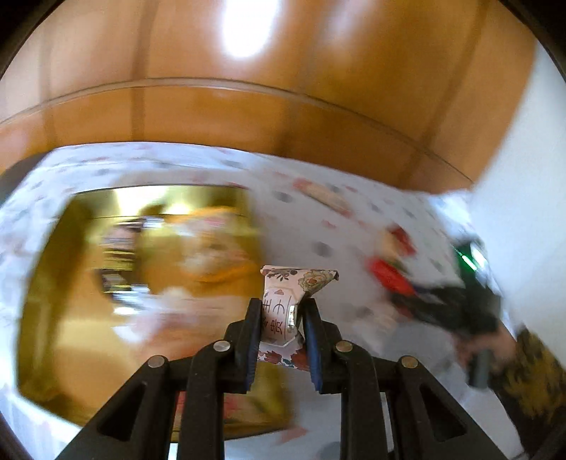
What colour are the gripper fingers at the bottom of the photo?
black
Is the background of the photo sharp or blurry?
The background is blurry.
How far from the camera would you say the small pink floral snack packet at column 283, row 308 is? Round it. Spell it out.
Eleven centimetres.
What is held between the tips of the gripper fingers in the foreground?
a small patterned packet
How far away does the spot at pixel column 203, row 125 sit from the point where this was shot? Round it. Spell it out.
Forty-four centimetres.
